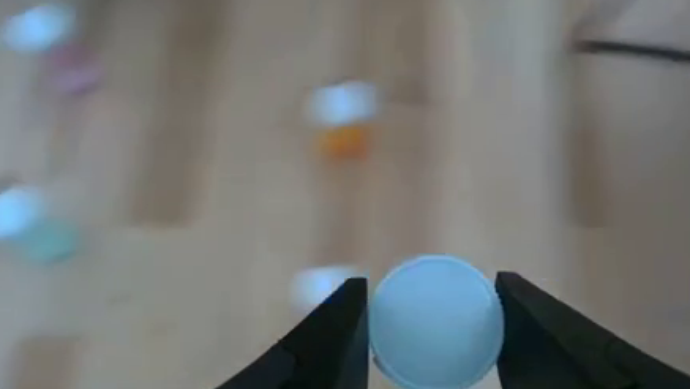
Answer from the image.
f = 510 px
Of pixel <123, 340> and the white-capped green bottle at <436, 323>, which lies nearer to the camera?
The white-capped green bottle at <436, 323>.
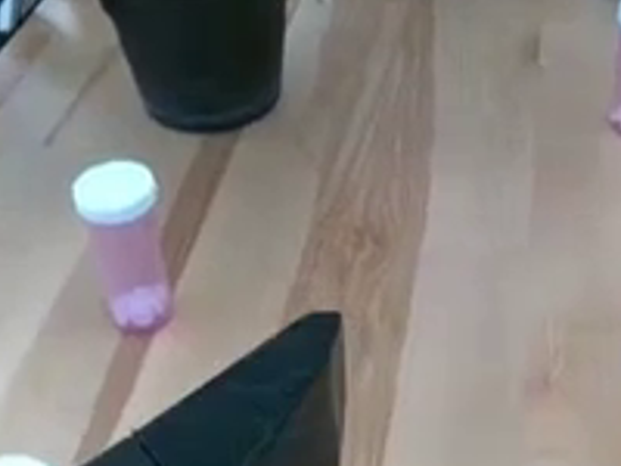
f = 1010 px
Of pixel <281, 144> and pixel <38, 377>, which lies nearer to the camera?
Pixel <38, 377>.
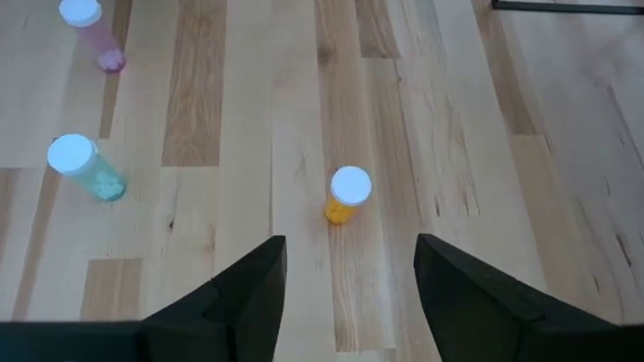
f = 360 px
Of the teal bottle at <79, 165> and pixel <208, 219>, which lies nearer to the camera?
The teal bottle at <79, 165>.
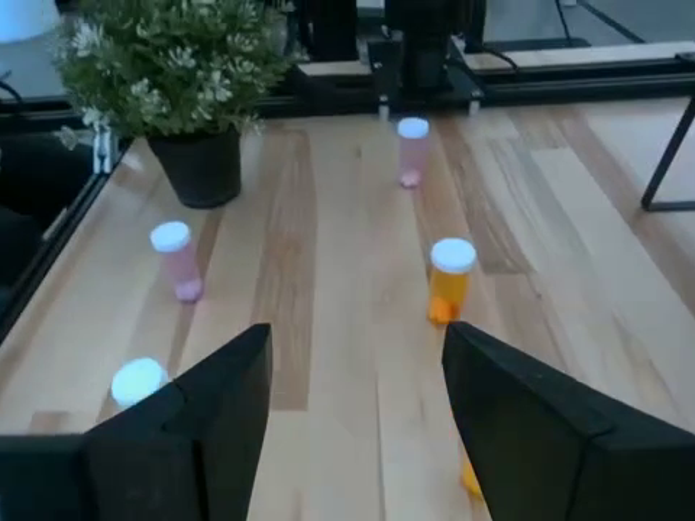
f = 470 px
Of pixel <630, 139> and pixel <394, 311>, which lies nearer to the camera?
Pixel <394, 311>.
